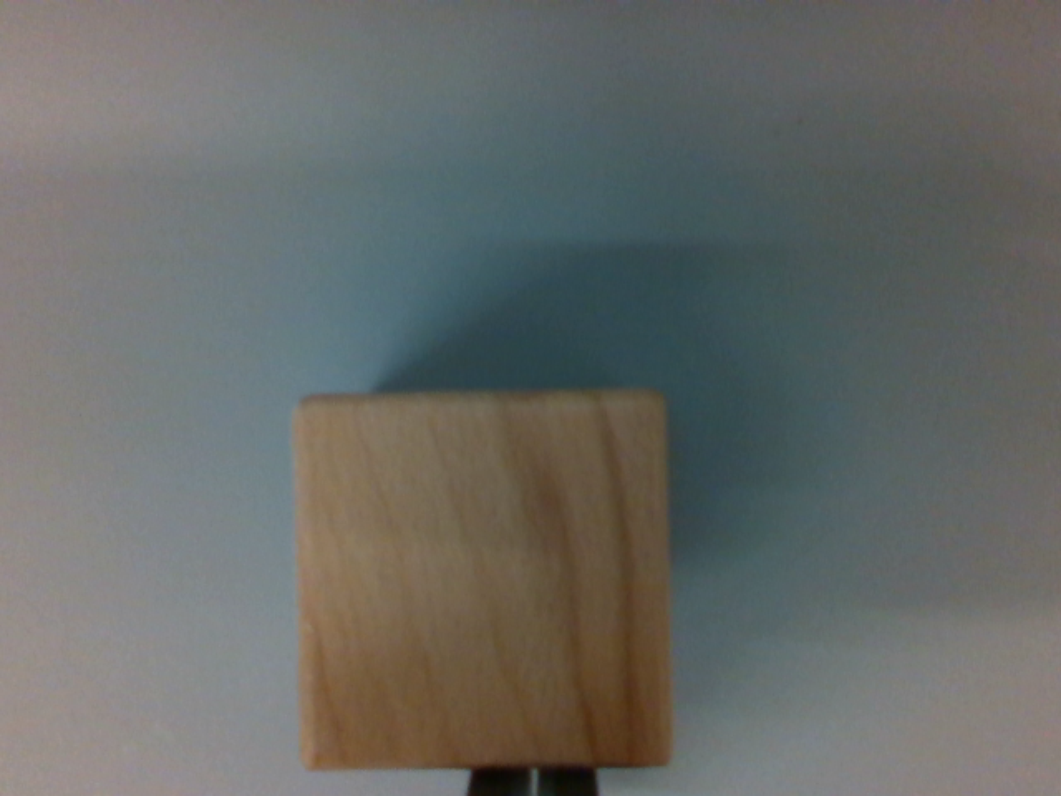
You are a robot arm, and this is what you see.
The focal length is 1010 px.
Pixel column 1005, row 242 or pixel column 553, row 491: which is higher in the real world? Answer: Pixel column 553, row 491
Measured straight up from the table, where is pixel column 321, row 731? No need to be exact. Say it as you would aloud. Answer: Four centimetres
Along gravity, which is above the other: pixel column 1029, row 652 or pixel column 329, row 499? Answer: Pixel column 329, row 499
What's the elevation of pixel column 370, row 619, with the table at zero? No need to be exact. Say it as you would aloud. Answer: Four centimetres
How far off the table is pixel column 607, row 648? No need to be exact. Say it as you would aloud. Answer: Four centimetres
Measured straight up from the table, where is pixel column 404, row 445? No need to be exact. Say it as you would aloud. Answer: Four centimetres
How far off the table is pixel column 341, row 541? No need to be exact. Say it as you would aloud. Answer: Four centimetres
